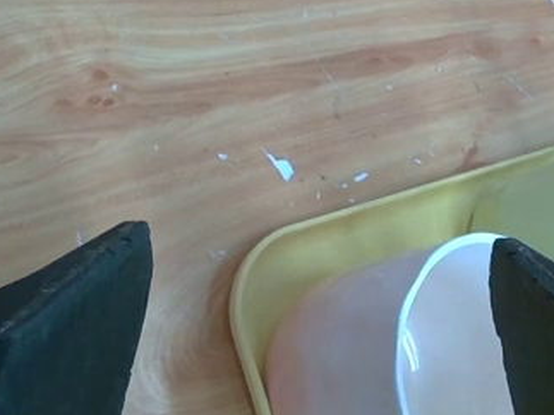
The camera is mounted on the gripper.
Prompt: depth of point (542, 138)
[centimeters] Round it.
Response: 39 cm

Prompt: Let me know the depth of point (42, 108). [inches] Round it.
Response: 10 in

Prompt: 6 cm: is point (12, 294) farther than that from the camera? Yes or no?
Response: yes

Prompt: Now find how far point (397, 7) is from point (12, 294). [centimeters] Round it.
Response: 29 cm

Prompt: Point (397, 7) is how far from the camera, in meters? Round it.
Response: 0.35 m

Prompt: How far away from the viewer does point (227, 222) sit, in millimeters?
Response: 274 mm

